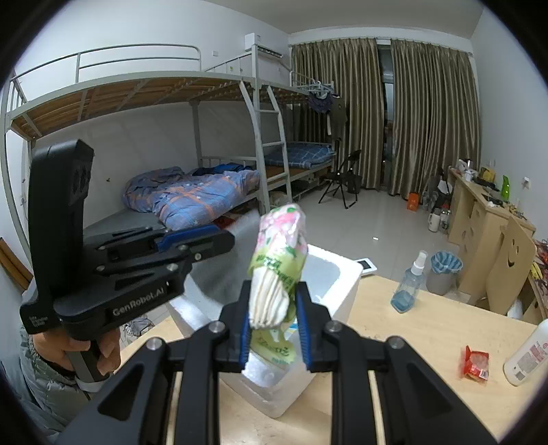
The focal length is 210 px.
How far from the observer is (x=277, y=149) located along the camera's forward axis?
3212 millimetres

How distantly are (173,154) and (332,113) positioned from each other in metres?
2.321

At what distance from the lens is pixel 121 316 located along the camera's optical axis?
82mm

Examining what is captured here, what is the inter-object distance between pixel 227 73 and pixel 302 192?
6.671ft

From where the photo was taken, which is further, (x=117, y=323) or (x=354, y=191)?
(x=354, y=191)

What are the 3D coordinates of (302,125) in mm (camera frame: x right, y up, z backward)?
(522, 1999, -3518)

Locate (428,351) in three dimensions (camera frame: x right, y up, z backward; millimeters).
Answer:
(266, -205, -246)

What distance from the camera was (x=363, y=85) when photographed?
254.3 cm

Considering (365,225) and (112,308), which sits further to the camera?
(365,225)

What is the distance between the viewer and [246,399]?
0.682ft

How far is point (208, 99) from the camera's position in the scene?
2056 millimetres

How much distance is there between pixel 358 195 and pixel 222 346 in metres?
3.383

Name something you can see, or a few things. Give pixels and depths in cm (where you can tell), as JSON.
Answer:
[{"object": "wooden table", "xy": [428, 325], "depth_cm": 29.1}, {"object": "white lotion bottle", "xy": [527, 353]}, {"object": "red snack packet", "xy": [476, 366]}, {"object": "flowered tissue pack", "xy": [281, 246], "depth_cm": 10.5}, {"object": "spray bottle", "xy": [409, 284], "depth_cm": 31.3}]

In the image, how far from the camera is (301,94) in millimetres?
2192

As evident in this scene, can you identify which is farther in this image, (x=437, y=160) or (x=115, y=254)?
(x=437, y=160)

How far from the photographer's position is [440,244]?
5.817 ft

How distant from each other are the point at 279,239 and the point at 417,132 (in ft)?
11.346

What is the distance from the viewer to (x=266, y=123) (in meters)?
3.088
